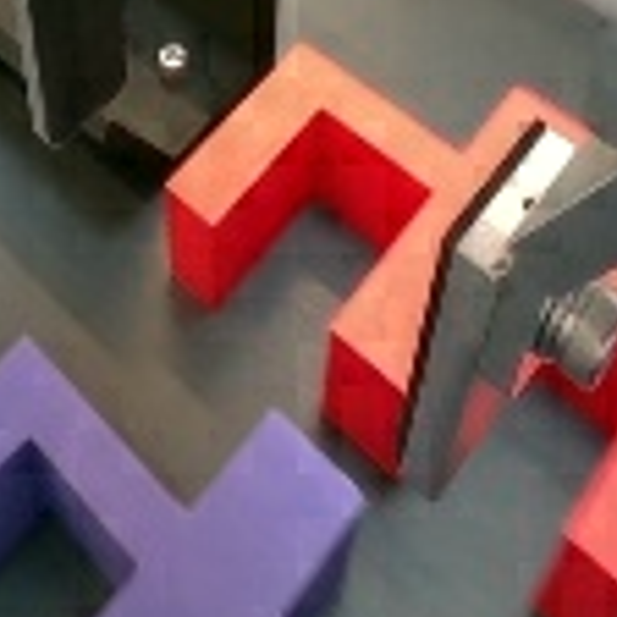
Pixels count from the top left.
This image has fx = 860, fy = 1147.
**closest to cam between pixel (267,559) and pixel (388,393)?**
Pixel (267,559) is nearer the lens.

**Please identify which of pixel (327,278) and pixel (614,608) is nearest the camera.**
Pixel (614,608) is the nearer one.

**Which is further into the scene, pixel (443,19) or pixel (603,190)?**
Pixel (443,19), it's more distant.

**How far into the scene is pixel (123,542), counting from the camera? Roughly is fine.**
The camera is 20 centimetres from pixel (123,542).

